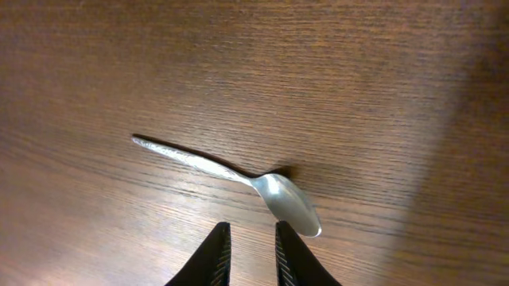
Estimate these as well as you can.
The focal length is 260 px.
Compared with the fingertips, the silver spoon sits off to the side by 1.7 cm to the right.
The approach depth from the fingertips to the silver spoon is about 4.4 cm.
